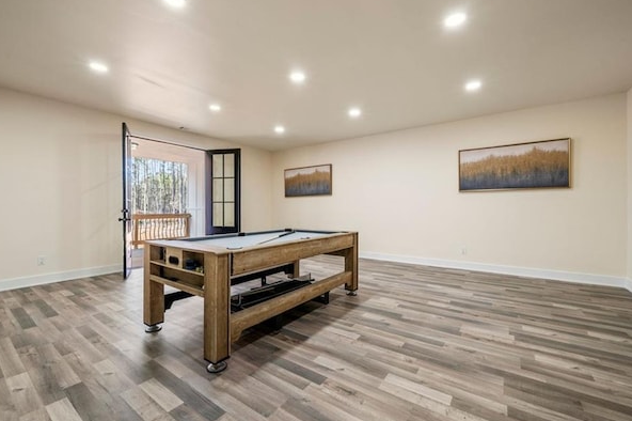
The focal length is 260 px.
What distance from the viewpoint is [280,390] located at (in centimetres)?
148

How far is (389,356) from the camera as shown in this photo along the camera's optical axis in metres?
1.84

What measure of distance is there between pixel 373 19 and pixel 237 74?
62.3 inches

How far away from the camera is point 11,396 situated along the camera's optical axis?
1.38 metres

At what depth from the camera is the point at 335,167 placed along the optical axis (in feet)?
19.5

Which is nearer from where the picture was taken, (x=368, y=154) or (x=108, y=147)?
(x=108, y=147)

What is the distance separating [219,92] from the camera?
3402mm

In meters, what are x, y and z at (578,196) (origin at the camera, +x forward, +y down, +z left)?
(3.70, -0.20, -3.65)

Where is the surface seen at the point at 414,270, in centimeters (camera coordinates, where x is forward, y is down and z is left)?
(436, 100, -164)

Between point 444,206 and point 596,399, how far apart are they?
3.47m

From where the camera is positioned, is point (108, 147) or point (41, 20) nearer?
point (41, 20)

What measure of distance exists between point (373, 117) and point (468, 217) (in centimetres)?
233

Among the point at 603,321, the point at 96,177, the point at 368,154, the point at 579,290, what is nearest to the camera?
the point at 603,321

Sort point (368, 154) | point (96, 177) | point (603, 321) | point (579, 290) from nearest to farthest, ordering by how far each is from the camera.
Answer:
point (603, 321), point (579, 290), point (96, 177), point (368, 154)

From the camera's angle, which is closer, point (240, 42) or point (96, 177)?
point (240, 42)

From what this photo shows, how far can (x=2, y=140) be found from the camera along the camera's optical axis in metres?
3.20

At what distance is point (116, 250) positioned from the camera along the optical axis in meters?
4.15

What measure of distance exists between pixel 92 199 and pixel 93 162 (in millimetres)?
554

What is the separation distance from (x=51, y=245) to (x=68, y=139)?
59.6 inches

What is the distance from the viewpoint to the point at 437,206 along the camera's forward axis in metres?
4.73

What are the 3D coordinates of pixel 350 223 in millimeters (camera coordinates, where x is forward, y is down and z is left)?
(5766, 297, -761)

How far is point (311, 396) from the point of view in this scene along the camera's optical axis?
4.69 feet

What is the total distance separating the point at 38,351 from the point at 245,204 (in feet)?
15.2
